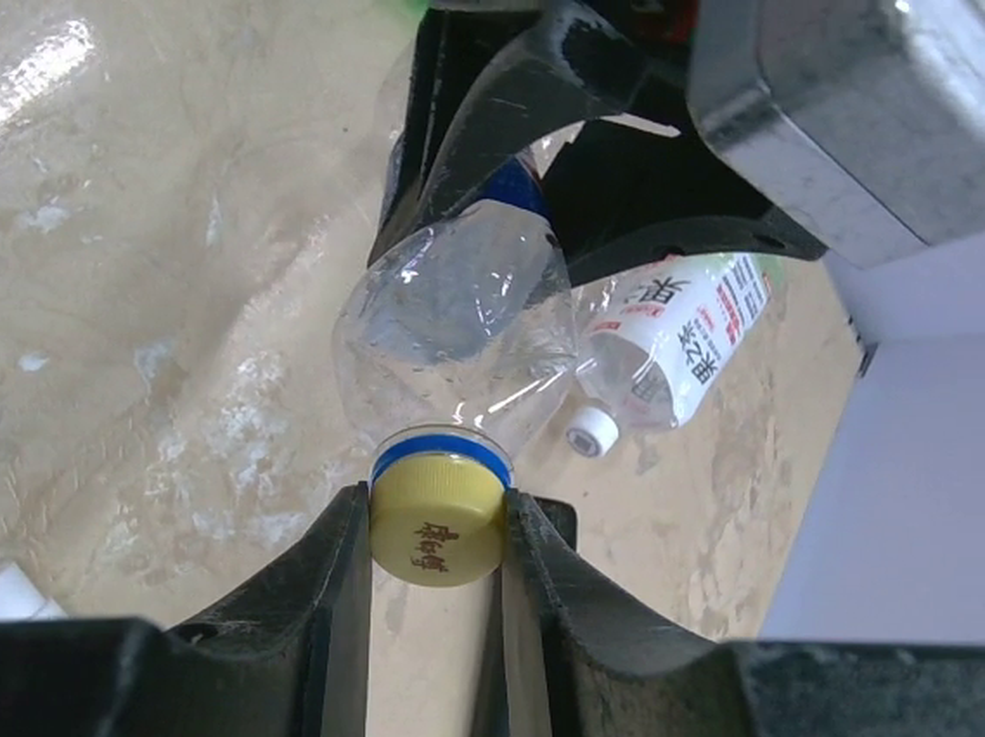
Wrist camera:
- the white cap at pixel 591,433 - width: 2.7cm
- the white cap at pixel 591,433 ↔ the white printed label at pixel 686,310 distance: 10.2cm
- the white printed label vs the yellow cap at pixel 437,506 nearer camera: the yellow cap
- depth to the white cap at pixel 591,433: 41.3cm
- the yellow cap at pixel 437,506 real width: 2.7cm
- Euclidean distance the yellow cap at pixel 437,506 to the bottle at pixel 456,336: 4.9cm
